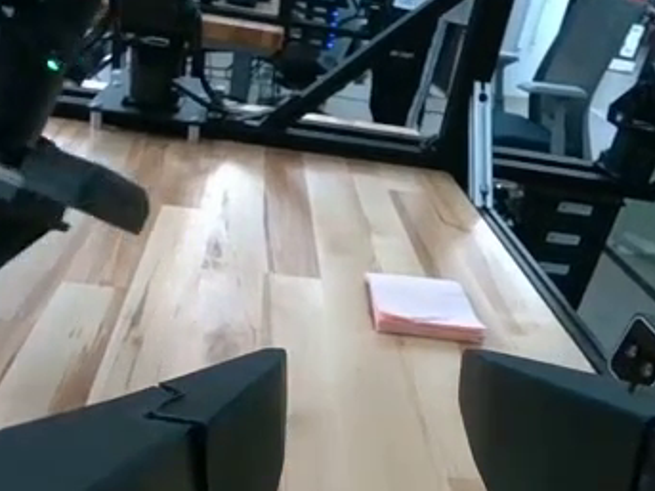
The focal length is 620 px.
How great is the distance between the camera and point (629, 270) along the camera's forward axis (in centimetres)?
272.3

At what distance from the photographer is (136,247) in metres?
0.467

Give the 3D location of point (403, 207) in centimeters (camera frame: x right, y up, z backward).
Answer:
(7.8, 3.9, -64.0)

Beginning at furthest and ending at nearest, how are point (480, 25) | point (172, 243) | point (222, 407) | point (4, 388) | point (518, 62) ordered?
point (518, 62) → point (480, 25) → point (172, 243) → point (4, 388) → point (222, 407)

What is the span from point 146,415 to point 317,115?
0.754m

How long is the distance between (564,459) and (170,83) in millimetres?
708

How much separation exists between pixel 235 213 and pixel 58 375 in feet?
0.837

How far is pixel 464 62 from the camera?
722 mm

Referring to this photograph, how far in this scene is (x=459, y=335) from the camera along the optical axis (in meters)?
0.426

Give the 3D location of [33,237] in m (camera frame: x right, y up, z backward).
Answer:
(-0.157, 0.004, -0.329)

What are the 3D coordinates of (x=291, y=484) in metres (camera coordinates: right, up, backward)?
(-0.017, -0.114, -0.289)

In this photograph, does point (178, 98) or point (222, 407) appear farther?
point (178, 98)

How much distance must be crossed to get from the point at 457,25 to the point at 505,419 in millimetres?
760

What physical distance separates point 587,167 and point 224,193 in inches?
19.94

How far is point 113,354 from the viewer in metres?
0.351

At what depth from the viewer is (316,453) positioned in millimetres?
310

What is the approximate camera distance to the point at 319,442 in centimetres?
31.7

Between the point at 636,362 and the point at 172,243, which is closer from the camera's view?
the point at 636,362

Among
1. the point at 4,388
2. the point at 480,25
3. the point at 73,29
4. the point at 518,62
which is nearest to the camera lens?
the point at 73,29

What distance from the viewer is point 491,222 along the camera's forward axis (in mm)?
642

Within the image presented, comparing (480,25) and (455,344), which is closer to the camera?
(455,344)

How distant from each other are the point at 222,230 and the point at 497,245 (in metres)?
0.261

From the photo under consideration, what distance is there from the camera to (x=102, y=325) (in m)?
0.373
